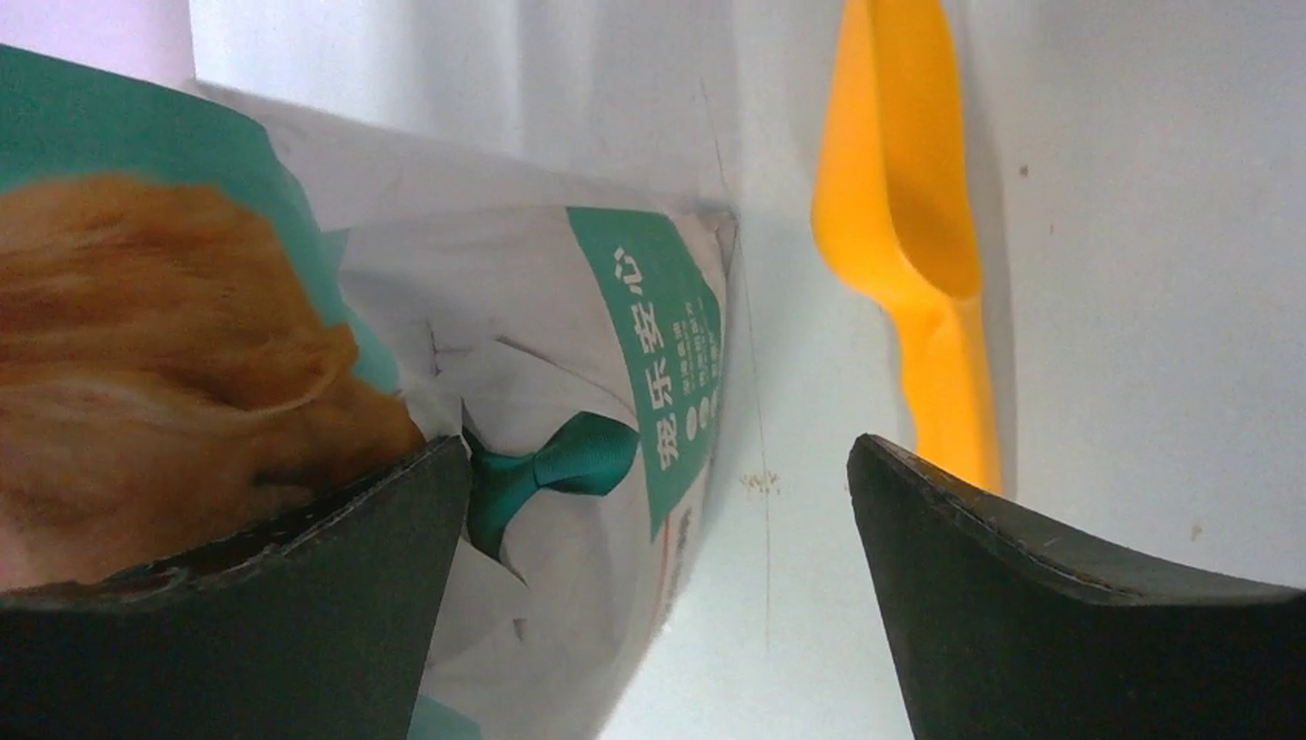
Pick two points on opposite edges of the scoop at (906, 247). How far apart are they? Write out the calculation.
True size ≈ 5.2 cm
Endpoints: (823, 257), (975, 239)
Size in the image = sqrt((975 - 823)^2 + (257 - 239)^2) = 153 px
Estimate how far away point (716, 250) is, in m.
0.287
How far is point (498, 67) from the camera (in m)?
0.393
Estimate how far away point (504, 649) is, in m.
0.146
